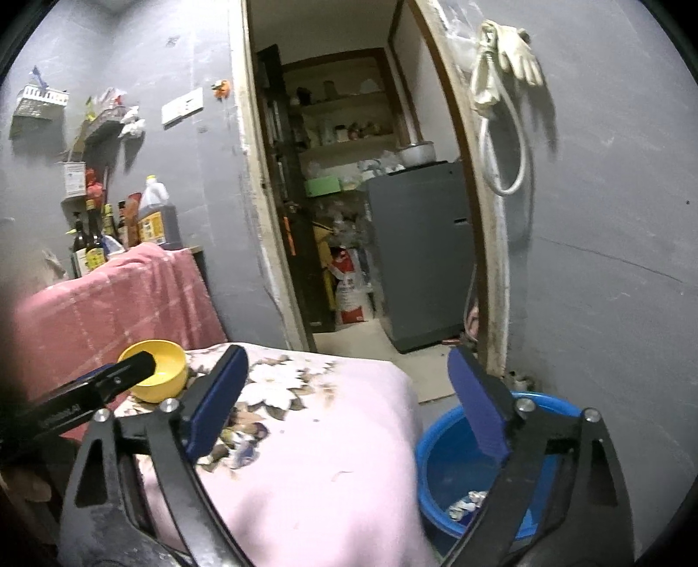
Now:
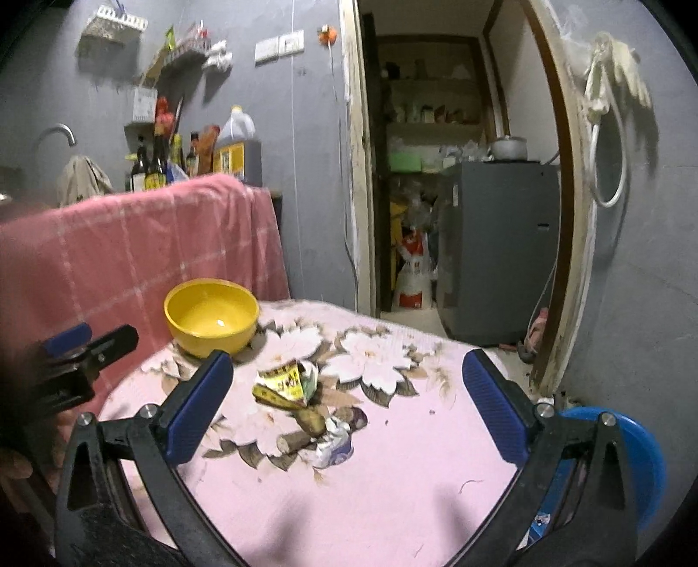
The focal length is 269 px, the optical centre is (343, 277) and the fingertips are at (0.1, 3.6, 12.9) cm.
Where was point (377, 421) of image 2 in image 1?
[275, 431]
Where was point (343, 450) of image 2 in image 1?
[247, 454]
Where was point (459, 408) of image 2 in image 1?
[338, 414]
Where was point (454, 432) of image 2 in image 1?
[333, 433]
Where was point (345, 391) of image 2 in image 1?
[253, 412]
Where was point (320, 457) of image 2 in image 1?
[231, 460]
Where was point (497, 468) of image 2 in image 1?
[368, 461]
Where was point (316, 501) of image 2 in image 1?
[234, 492]
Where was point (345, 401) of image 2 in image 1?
[252, 419]
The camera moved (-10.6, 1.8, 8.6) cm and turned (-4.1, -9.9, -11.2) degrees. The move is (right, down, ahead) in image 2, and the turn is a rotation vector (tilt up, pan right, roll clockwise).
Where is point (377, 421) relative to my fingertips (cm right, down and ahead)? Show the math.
In image 1: (275, 431)
Lens distortion: too large to triangulate
Depth by eye ≈ 24.5 cm
Right of the camera ≈ 3.4 cm
Down from the camera ≈ 14.7 cm
From the fingertips = (right, down, depth) − fingertips = (3.4, 14.7, 24.5) − (0.1, 3.6, 12.9) = (3.3, 11.1, 11.6) cm
If I closed now, would that point be between the fingertips? no
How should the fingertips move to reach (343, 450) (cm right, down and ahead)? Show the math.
In image 1: (247, 454)
Lens distortion: too large to triangulate
Depth by eye ≈ 20.1 cm
Right of the camera ≈ 0.0 cm
Down from the camera ≈ 15.3 cm
From the fingertips = (right, down, depth) − fingertips = (0.0, 15.3, 20.1) − (0.1, 3.6, 12.9) = (-0.1, 11.7, 7.2) cm
If I closed now, would that point be between the fingertips? no
